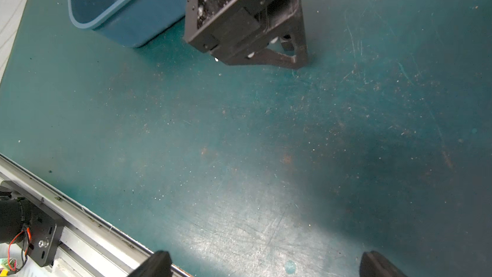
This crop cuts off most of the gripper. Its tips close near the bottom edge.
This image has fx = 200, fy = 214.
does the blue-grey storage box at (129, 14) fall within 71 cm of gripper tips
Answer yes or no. yes
